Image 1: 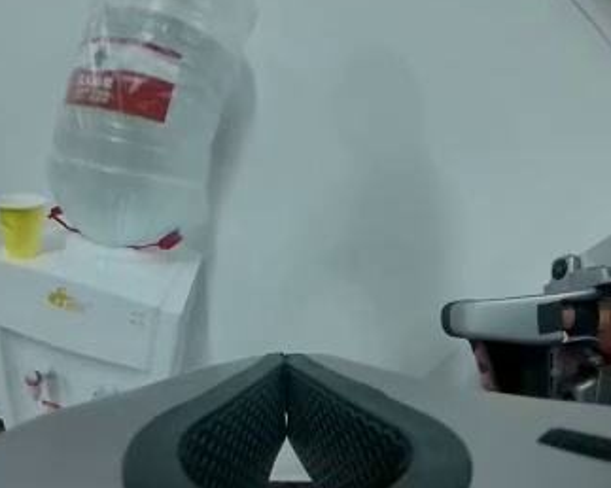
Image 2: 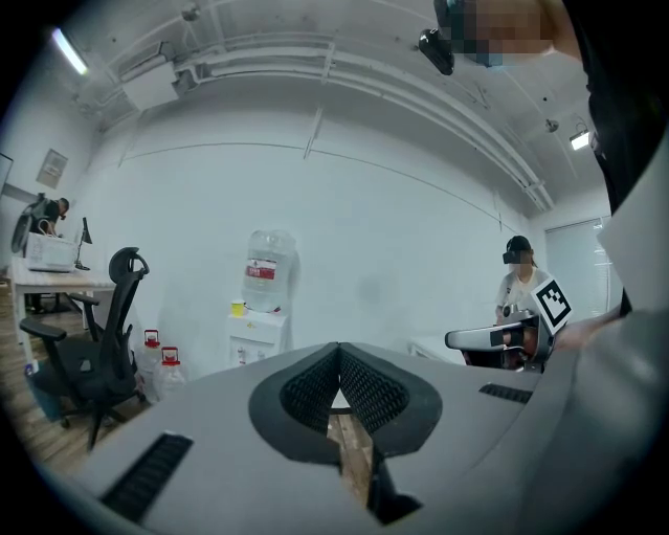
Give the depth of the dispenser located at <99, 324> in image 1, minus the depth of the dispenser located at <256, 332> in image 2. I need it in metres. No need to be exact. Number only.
-0.41

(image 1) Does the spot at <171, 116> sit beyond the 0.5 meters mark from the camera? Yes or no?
No.

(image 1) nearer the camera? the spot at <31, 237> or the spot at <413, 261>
spot at <31, 237>

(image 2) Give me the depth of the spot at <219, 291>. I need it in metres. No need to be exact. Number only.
0.97

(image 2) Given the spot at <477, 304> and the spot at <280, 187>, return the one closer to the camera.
spot at <280, 187>

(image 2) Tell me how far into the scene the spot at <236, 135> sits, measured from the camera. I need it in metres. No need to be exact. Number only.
1.05

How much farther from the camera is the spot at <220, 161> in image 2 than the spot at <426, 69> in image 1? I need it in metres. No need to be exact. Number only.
0.39

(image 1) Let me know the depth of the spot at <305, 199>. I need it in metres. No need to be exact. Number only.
0.63

